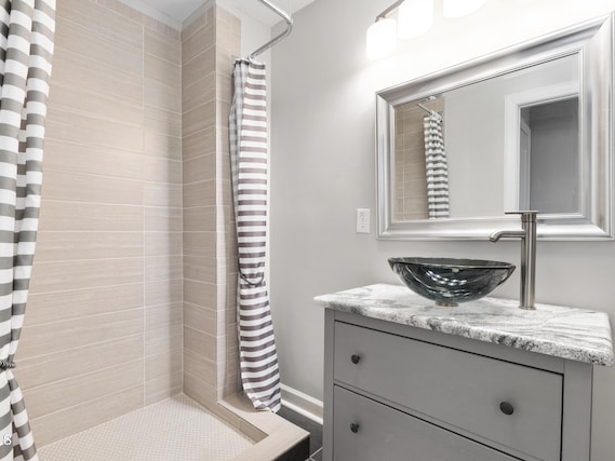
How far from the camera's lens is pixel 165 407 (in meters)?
1.85

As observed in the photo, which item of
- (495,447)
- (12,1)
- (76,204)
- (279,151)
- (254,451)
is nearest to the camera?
(495,447)

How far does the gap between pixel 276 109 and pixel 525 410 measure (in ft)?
6.05

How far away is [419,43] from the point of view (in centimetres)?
136

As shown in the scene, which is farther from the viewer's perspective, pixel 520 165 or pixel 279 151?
pixel 279 151

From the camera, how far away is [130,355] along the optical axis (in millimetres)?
1805

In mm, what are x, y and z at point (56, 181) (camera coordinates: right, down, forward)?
(-1169, -228, 1564)

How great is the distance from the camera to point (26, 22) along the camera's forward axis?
1.07m

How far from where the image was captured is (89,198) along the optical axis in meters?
1.66

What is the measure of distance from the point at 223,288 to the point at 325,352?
810 millimetres

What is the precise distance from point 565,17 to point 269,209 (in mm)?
1583

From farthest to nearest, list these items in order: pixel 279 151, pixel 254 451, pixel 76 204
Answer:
pixel 279 151 → pixel 76 204 → pixel 254 451

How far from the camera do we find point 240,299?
1739mm

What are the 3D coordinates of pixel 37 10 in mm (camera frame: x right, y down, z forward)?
(-892, -731, 1111)

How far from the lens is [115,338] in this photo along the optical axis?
5.75ft

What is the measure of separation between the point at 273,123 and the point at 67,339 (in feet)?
5.13

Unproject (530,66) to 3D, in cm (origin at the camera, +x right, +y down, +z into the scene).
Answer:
(77, -57, 108)

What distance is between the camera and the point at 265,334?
177 cm

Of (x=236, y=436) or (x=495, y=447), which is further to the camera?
(x=236, y=436)

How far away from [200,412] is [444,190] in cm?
171

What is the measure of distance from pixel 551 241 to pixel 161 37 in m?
2.19

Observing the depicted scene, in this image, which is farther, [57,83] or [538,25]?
[57,83]

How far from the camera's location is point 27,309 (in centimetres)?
149
